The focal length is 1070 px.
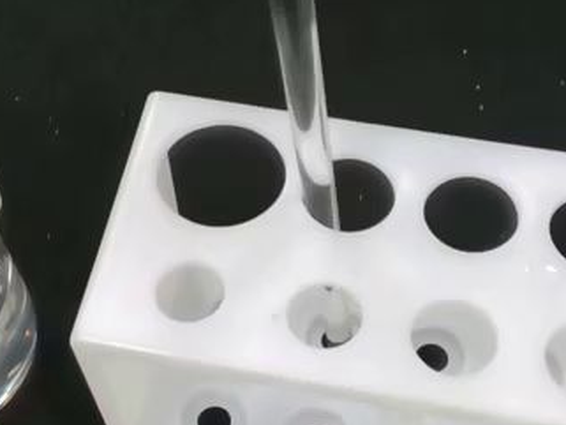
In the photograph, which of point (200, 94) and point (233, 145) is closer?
point (233, 145)

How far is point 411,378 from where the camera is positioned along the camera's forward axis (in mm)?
226

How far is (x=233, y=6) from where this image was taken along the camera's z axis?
1.303 feet

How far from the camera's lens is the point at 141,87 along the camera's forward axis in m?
0.38

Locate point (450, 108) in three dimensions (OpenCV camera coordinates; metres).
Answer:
(0.057, -0.035, 0.372)

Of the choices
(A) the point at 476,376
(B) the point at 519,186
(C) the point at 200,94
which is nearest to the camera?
(A) the point at 476,376

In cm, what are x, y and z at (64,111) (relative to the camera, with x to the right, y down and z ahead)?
(-7.5, -3.5, 37.3)

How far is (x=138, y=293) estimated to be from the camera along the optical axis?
9.29 inches

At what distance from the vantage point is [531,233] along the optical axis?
0.801 ft

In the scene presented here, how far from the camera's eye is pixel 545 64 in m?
0.38

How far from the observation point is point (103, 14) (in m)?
0.40

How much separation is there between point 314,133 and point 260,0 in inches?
7.46

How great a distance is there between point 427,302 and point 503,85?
16.1cm

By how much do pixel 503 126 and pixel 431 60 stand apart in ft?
0.12

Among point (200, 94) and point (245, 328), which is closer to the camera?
point (245, 328)

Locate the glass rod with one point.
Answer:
(298,44)

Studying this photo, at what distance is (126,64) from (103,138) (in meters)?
0.03

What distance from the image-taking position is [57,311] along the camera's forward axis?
33.3 centimetres
